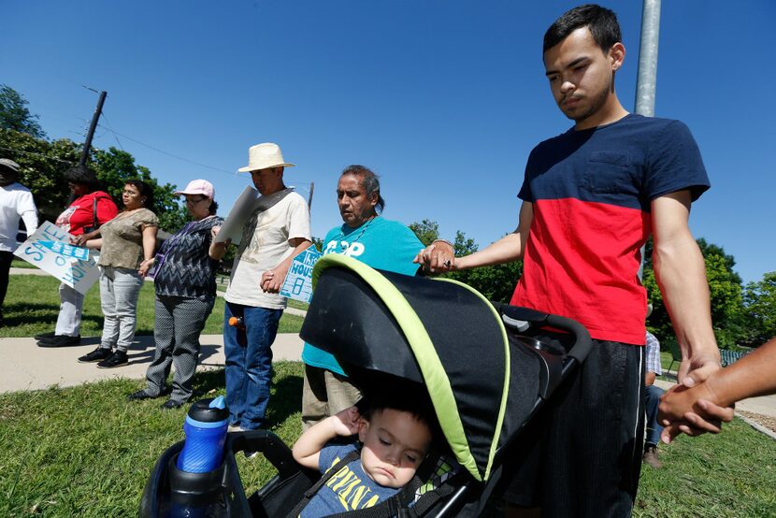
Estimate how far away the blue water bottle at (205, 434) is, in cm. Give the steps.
Edge pixels: (210, 398), (197, 473)
Physical size ≈ 23.1 cm
Apparent size = sqrt((210 - 197)^2 + (473 - 398)^2) = 76 px
Focal length ≈ 400 px
Distance from the camera = focal length * physical size / apparent size = 400 * 23.1 / 76 = 121.6 cm
